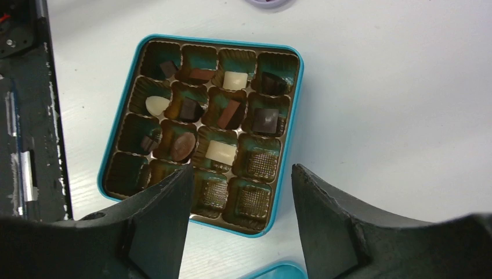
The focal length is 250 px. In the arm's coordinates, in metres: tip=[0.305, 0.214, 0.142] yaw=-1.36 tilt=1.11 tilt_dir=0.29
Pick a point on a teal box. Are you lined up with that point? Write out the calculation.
Teal box: at (236, 197)
Where the gripper would land if it went straight down: (261, 180)
Offset right in the picture ≈ -0.027 m
Offset up in the picture ≈ -0.018 m
Picture right, in the arm's axes = (cos(yaw), sin(yaw)) = (cos(-1.36), sin(-1.36)) = (0.209, -0.978)
Picture up, in the arm's axes = (-sin(yaw), cos(yaw)) = (0.978, 0.209)
Move = offset right × picture right + offset up × picture up = -0.027 × (0.209, -0.978) + (-0.018) × (0.978, 0.209) = (-0.023, 0.023) m
Goal = tip + move = (0.305, 0.214) + (-0.023, 0.023) = (0.282, 0.237) m
Length of the move = √((-0.023)² + 0.023²) = 0.033 m
Lined up (within 0.02 m)? 0.033 ≥ 0.02, so no
